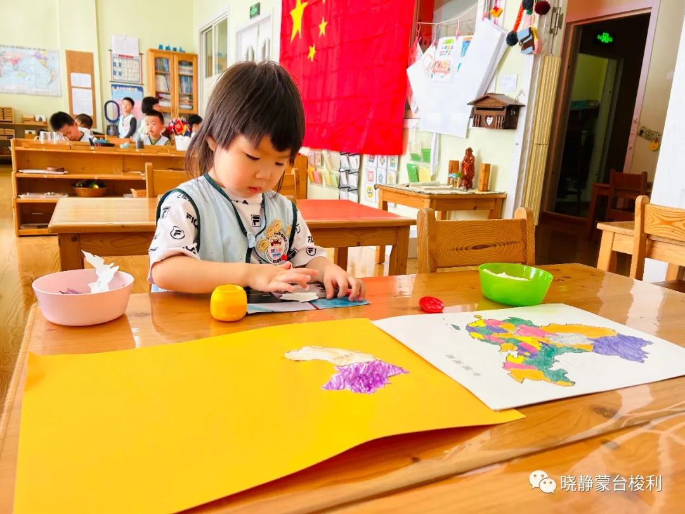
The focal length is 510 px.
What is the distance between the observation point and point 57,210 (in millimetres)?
1773

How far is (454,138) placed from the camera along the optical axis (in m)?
3.50

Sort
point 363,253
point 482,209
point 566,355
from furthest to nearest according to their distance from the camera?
point 363,253
point 482,209
point 566,355

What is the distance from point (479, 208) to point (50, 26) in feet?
27.6

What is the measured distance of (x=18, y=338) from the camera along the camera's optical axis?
200 cm

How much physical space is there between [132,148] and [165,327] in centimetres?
406

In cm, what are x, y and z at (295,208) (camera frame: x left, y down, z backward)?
(12, -12, -127)

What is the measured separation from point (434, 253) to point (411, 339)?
0.51 meters

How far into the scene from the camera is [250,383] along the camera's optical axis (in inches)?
21.9

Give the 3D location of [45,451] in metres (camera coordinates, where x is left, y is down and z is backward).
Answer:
(0.24, 0.16, -0.42)

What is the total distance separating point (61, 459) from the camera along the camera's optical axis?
41cm

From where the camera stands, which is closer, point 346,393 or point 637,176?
point 346,393

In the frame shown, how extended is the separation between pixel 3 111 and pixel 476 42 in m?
8.31

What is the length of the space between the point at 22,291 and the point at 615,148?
6.25 metres

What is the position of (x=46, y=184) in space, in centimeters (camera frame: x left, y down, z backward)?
(244, -59, -422)

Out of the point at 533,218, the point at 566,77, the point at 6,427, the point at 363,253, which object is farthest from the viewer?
the point at 566,77

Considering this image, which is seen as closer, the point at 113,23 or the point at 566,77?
the point at 566,77

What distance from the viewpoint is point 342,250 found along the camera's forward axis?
2553mm

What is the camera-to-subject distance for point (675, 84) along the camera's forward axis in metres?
2.53

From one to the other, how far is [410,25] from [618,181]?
252 cm

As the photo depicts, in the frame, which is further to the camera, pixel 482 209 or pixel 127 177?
pixel 127 177

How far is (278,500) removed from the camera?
15.2 inches

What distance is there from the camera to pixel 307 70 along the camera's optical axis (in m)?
5.11
